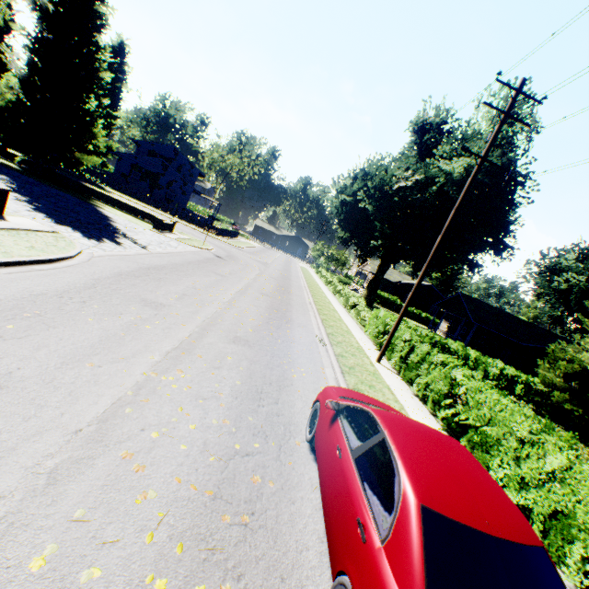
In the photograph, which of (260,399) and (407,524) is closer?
(407,524)

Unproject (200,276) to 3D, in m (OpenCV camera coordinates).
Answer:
(-4.44, -0.84, 13.86)

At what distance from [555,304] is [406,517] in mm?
48441

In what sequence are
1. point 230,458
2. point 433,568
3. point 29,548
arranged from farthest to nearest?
point 230,458 → point 29,548 → point 433,568

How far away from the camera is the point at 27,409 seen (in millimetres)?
3596

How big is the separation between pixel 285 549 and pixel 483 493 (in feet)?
7.27

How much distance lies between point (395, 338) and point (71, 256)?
1264 centimetres

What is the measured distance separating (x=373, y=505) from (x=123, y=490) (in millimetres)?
2630

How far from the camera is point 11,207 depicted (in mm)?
11422

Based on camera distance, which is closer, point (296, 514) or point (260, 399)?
point (296, 514)

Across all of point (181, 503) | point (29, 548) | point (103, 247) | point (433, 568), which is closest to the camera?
point (433, 568)

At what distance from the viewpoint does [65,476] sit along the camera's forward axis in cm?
306

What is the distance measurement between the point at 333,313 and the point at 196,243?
1240 centimetres

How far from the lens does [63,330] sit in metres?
5.39

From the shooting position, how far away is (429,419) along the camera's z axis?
8.82 m

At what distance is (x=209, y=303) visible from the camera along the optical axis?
1059cm

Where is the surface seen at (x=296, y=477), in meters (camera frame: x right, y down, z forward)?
(0.03, 2.76, 4.45)

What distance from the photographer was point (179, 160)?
5150cm

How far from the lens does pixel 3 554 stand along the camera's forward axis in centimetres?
232

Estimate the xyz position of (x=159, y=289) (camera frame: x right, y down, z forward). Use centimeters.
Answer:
(-446, -17, 975)

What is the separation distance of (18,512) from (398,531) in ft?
10.9

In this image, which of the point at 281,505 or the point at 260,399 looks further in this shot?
the point at 260,399

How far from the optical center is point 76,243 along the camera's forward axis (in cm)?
1030
